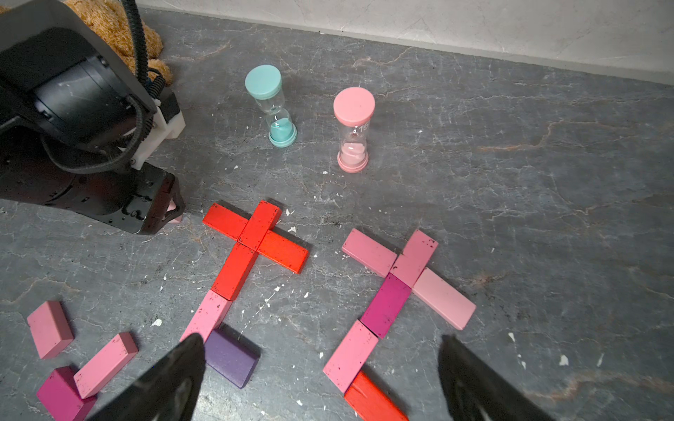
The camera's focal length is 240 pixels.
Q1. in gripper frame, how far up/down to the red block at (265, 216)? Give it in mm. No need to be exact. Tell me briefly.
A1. Move 56 millimeters down.

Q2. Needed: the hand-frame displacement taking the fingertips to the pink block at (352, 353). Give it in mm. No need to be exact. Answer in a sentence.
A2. To touch the pink block at (352, 353), the robot must shift its gripper 27 millimeters right, 146 millimeters down and 96 millimeters forward.

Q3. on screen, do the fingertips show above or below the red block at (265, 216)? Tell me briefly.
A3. The fingertips appear below the red block at (265, 216) in the shot.

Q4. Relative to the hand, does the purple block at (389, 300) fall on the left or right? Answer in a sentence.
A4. Relative to my fingers, the purple block at (389, 300) is on my right.

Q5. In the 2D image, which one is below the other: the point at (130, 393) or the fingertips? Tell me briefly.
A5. The point at (130, 393) appears below the fingertips in the 2D image.

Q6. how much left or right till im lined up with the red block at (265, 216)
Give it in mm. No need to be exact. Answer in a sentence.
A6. Compared with the fingertips, the red block at (265, 216) sits off to the side by 79 millimeters left.

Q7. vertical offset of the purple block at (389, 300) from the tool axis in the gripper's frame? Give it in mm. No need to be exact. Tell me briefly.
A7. Go 110 millimeters down.

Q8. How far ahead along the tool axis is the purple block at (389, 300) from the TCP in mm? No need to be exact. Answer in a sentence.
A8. Along the tool axis, the purple block at (389, 300) sits beyond the tool tip by 128 millimeters.

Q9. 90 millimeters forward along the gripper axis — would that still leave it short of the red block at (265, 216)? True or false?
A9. true

